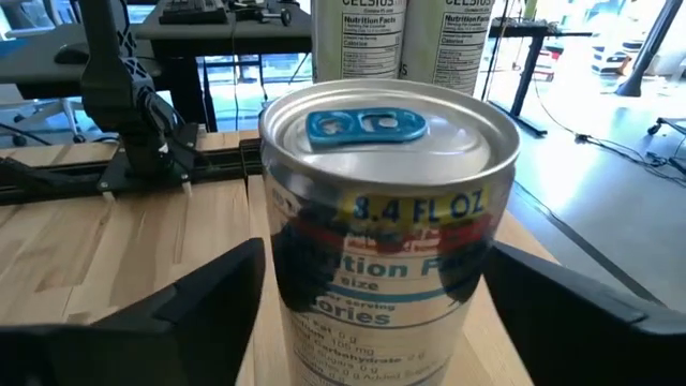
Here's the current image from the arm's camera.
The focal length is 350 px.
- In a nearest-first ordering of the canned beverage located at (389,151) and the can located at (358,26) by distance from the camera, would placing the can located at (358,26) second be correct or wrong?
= correct
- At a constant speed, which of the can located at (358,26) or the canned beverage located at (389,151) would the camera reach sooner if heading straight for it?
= the canned beverage
